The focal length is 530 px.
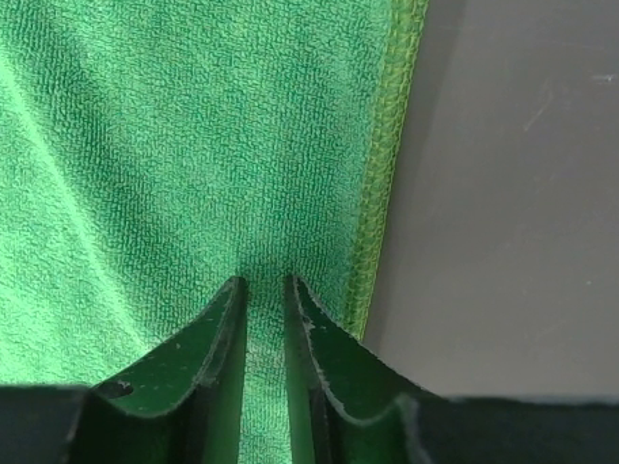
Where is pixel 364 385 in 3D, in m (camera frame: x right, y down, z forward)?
(0.008, 0.022, 0.077)

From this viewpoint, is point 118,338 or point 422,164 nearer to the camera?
point 422,164

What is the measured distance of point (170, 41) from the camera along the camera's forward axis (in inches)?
5.12

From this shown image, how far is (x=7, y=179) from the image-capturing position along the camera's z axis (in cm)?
15.3

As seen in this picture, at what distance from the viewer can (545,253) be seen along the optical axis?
13.7cm

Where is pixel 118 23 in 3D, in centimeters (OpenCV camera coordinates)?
(-4.8, -5.3, 13.0)

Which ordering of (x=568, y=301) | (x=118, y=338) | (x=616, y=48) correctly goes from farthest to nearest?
(x=118, y=338), (x=568, y=301), (x=616, y=48)

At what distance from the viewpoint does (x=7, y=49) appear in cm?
13.6

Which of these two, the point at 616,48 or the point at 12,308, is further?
the point at 12,308

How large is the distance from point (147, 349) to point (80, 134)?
0.07 metres

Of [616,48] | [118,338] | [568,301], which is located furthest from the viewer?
[118,338]

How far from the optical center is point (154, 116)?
138 mm

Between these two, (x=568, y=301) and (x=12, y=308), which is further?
(x=12, y=308)

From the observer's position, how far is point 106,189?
147 millimetres

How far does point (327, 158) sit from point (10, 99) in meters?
0.09

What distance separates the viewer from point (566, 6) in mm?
117

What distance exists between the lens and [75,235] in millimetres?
155

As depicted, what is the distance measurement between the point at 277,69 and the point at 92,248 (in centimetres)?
7.6

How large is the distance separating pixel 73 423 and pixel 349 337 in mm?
72

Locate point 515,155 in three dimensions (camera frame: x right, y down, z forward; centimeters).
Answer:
(4.9, -1.9, 13.0)

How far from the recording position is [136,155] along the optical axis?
143 mm

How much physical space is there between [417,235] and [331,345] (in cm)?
5.6

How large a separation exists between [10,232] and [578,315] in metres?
0.17
